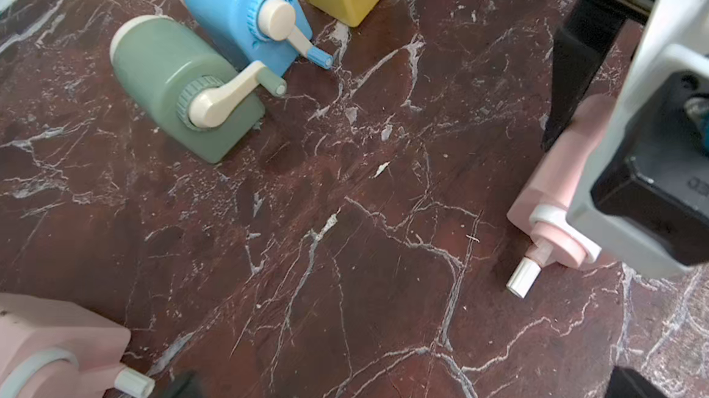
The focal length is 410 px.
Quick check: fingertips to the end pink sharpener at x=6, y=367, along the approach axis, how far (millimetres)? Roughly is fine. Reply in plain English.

About 72 mm.

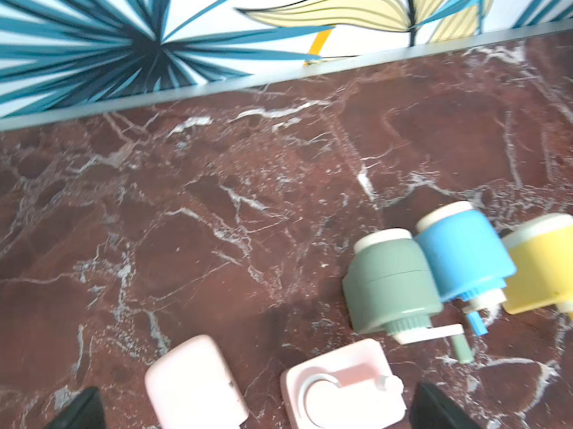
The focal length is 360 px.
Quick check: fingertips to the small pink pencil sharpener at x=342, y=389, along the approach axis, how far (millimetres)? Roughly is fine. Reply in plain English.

About 102 mm.

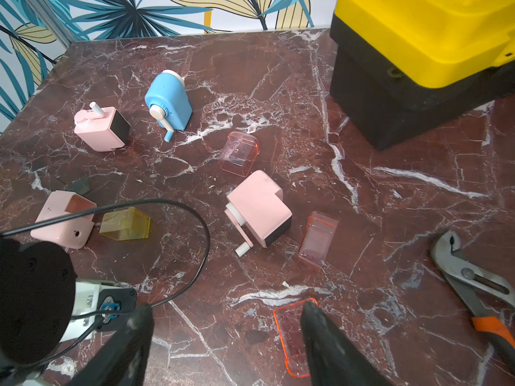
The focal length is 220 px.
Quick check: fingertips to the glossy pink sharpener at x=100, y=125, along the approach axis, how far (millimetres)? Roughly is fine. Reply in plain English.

About 341 mm.

